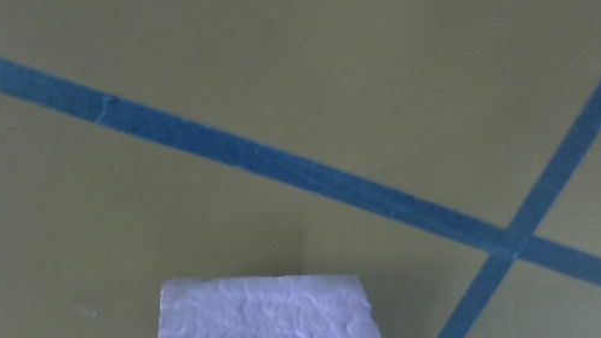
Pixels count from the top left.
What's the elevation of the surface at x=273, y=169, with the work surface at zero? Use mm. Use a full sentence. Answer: Measured up from the work surface, the surface at x=273, y=169 is at 0 millimeters.
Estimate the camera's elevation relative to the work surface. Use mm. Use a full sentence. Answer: The lens's height over the work surface is 169 millimeters.
